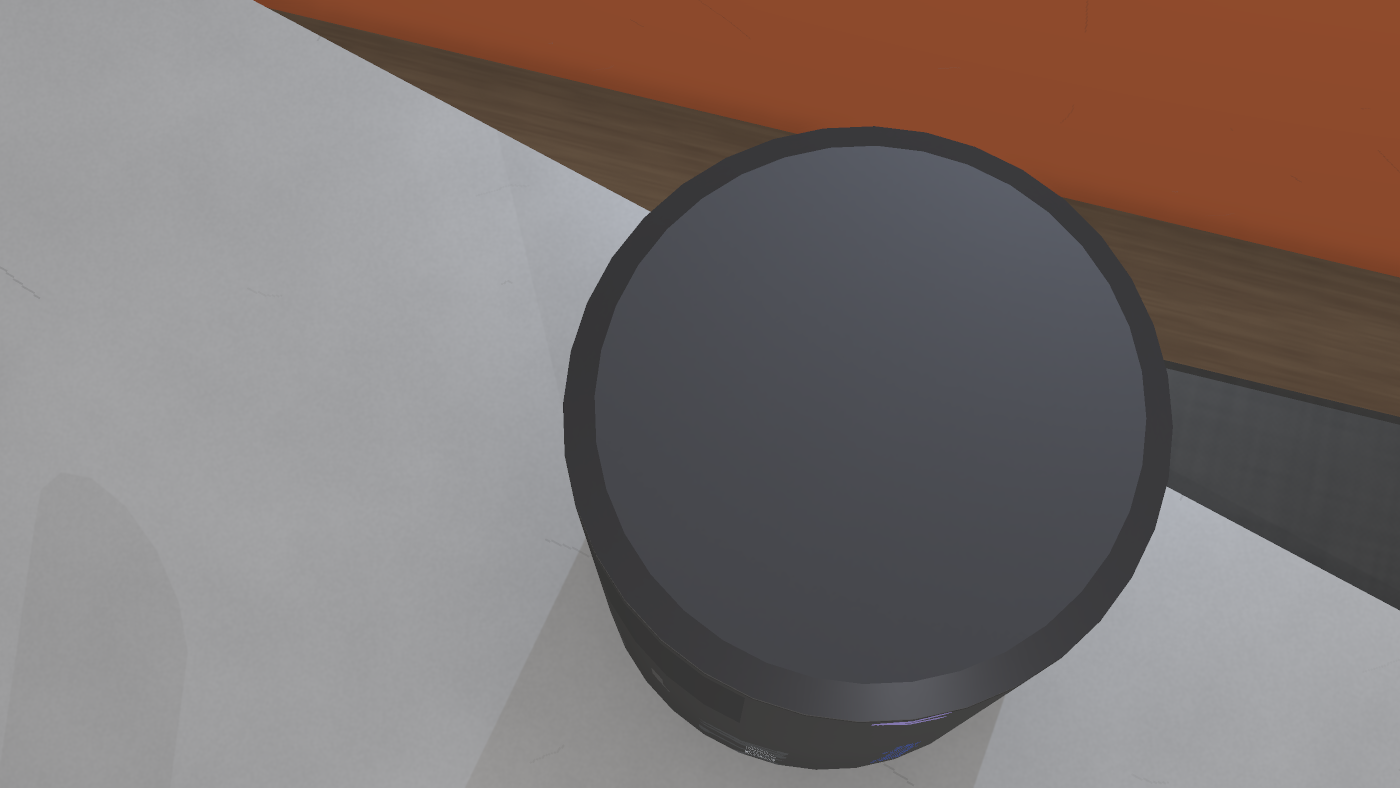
Looking at this photo, what's the depth of the can at (861, 441)? Give it in mm.
=> around 256 mm
Which of these is closer to the viewer: the surface at (757, 201) or the surface at (998, 143)?
=> the surface at (757, 201)
What is the depth value of the surface at (844, 333)? Give it in mm.
=> around 259 mm
Distance of the surface at (724, 246) from the lens? Give it in mm.
=> around 262 mm
Which one is deeper in the image, the surface at (1090, 203) or the surface at (1027, 590)?
=> the surface at (1090, 203)
